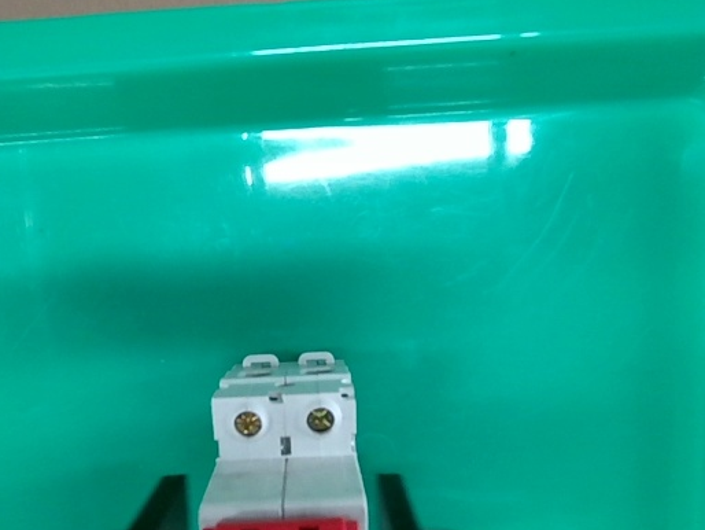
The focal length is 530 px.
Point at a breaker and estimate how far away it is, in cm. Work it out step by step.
Pixel: (283, 508)
Endpoints: (206, 492), (364, 492)
Size in the image = 364 - 206 = 158 px
Physical size ≈ 3.6 cm
Depth = focal length × physical size / size in the image = 530 × 3.6 / 158 = 12.1 cm
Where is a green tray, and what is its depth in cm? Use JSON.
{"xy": [479, 194], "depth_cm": 16.4}
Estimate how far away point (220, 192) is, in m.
0.163
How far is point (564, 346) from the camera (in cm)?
17.1
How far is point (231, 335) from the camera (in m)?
0.170
